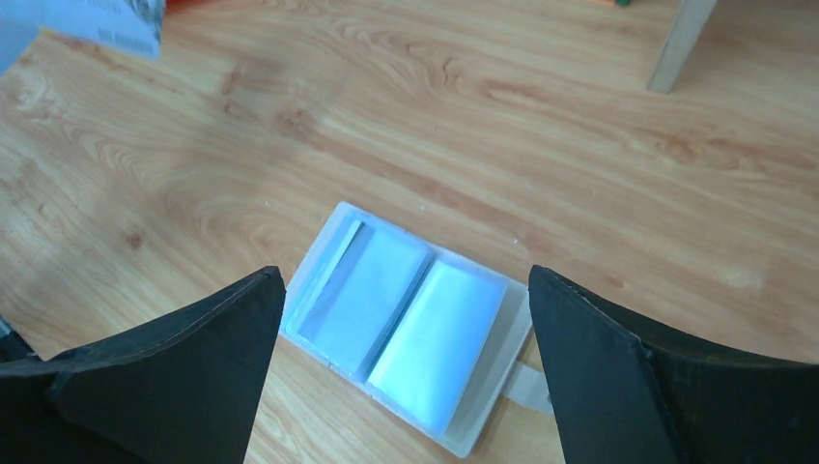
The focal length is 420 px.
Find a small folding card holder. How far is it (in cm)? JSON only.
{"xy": [408, 316], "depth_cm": 25.9}
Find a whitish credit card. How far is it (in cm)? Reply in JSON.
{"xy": [115, 23], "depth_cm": 23.0}
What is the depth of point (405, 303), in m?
0.263
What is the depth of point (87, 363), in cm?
6.8
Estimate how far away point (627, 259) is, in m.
0.250
